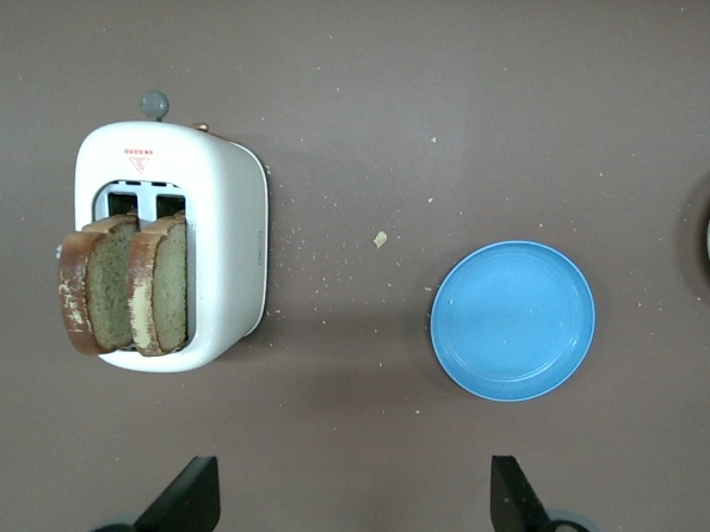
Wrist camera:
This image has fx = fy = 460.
From the camera's view, is the red warning triangle to the left of my hand? Write 1 for yes and 0 for no.
1
gripper moves left: farther from the blue plate at (513,309)? Write 1 for yes and 0 for no.
1
Left or right in the image: which way should the slice be moved to line up with the gripper?
right
From what you can see on screen, is the slice up or down from the red warning triangle?
down
